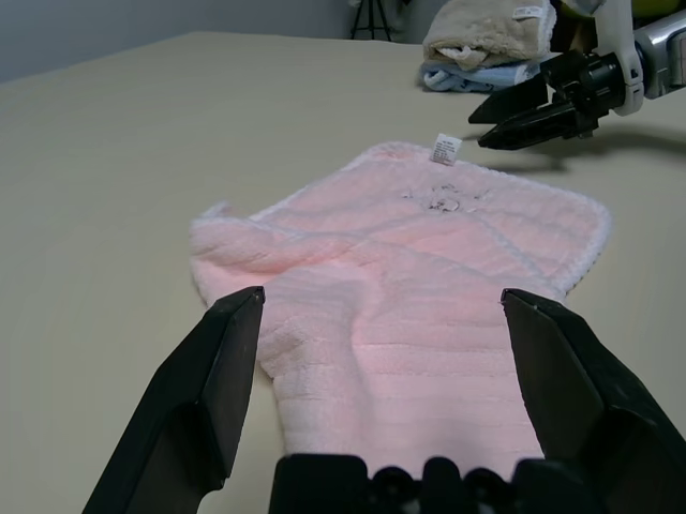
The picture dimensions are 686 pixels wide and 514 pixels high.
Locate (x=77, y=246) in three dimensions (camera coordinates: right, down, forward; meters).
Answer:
(-0.220, -0.011, 0.343)

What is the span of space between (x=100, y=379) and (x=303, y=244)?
0.143 meters

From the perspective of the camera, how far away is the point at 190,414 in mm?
74

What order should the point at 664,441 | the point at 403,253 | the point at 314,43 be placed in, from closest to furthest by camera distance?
the point at 664,441, the point at 403,253, the point at 314,43

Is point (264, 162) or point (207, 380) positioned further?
point (264, 162)

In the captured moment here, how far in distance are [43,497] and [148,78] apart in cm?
75.3

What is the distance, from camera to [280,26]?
1874mm

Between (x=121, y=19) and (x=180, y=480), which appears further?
(x=121, y=19)

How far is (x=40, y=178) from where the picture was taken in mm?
456

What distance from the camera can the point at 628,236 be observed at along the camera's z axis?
11.75 inches

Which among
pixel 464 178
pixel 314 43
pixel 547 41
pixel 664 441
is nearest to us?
pixel 664 441

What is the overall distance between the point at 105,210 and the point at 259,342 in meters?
0.264

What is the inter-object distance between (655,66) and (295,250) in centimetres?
32.9

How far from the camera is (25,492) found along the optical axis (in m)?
0.189

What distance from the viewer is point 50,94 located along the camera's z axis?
0.726m

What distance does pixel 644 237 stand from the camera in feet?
0.970

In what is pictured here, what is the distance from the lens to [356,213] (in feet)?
1.110

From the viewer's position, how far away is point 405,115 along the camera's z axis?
0.518 m

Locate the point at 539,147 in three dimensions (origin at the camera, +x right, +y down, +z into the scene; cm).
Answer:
(19.4, -11.4, 42.0)

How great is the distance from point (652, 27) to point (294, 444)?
42.1cm

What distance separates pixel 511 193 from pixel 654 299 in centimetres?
13.5

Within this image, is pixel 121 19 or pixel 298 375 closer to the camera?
pixel 298 375

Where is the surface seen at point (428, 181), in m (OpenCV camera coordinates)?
(0.074, -0.070, 0.376)
